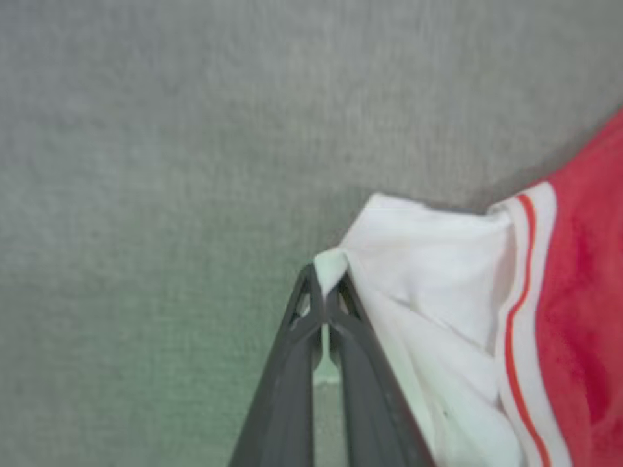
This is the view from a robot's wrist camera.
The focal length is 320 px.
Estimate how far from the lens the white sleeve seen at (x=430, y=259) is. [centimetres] 12.3
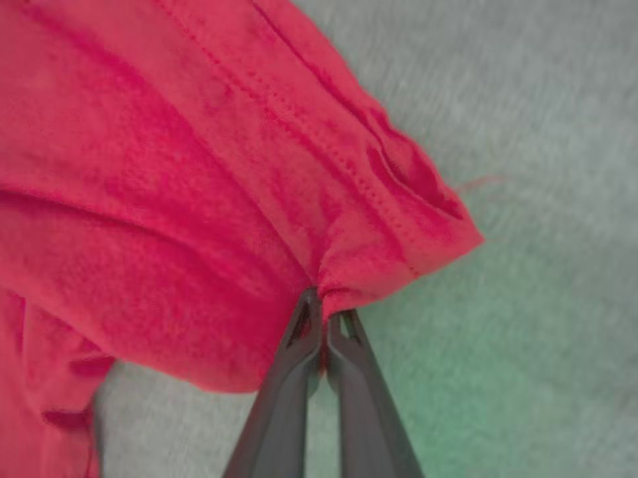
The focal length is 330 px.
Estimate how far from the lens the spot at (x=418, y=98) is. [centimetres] 8.9
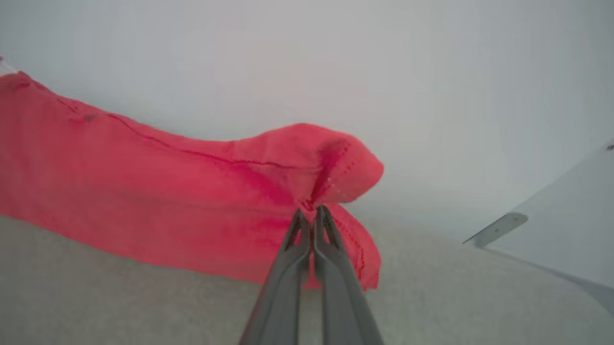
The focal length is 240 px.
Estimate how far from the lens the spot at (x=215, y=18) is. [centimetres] 27.6
